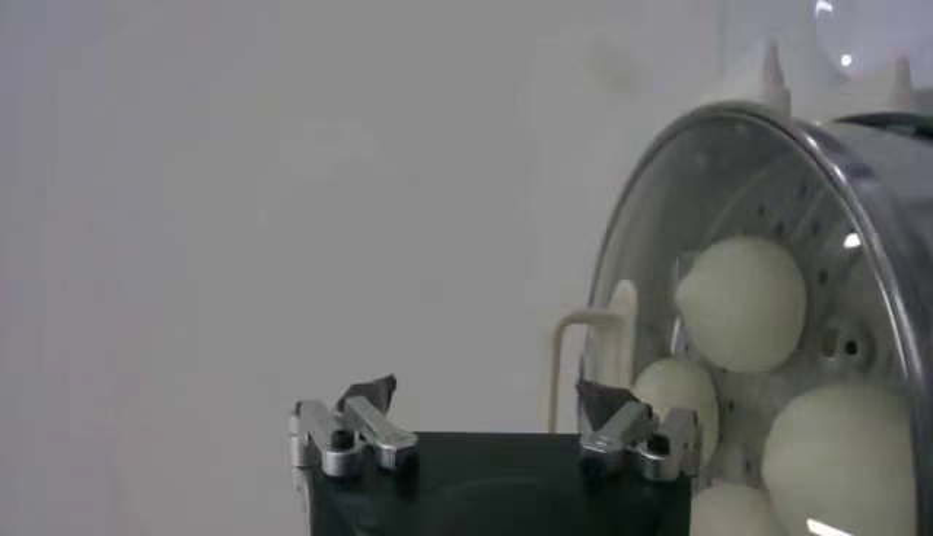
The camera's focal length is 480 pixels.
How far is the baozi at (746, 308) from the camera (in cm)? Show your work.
Real size ≈ 8.0 cm
Opposite edges: (720, 240), (769, 368)
Size in pixels = sqrt((769 - 720)^2 + (368 - 240)^2) = 137 px
Distance from the camera = focal length * real size / size in pixels = 480 * 8.0 / 137 = 28.0 cm
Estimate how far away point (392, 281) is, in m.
0.577
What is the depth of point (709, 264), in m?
0.288
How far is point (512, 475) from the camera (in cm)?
15.0
